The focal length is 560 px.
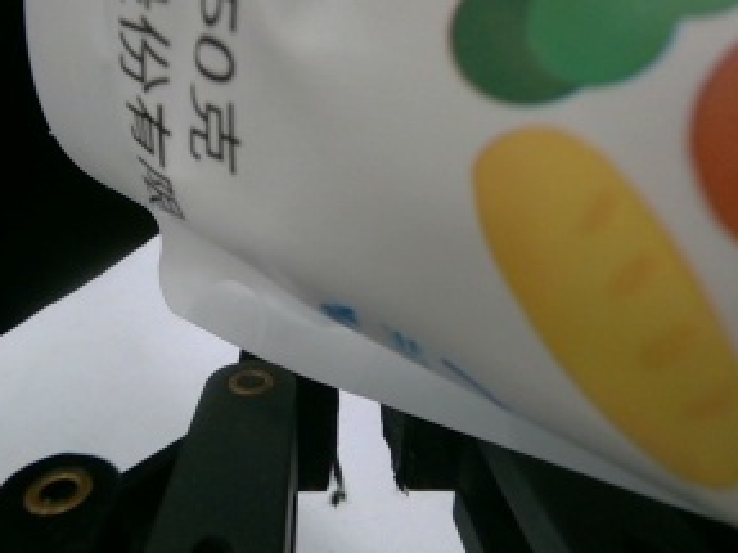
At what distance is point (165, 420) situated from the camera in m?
0.238

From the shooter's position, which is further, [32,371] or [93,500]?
[32,371]

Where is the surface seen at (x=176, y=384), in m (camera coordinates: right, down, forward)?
(-0.090, 0.051, 0.254)

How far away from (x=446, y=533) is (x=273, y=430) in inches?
5.16

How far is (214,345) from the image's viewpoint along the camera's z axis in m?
0.270

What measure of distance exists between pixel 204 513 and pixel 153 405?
211 mm

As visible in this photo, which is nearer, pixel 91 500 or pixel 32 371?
pixel 91 500

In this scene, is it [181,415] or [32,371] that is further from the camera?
[32,371]

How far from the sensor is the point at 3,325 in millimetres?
334

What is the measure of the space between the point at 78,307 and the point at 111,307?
27mm

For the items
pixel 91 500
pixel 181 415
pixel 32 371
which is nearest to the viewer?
pixel 91 500

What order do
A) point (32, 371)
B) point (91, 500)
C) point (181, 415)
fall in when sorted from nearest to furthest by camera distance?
point (91, 500), point (181, 415), point (32, 371)

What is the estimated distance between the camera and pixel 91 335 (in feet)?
0.979

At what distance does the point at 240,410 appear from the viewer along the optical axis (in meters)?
0.072

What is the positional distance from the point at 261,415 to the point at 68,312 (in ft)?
0.993

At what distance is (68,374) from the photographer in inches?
10.88

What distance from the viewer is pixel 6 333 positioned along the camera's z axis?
326mm

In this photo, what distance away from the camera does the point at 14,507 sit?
0.055 metres

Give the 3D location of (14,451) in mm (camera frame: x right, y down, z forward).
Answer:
(-164, 81, 241)

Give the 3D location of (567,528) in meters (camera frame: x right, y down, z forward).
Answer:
(0.020, 0.025, 0.059)

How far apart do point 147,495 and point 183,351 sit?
219 millimetres

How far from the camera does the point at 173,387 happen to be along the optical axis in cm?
25.4
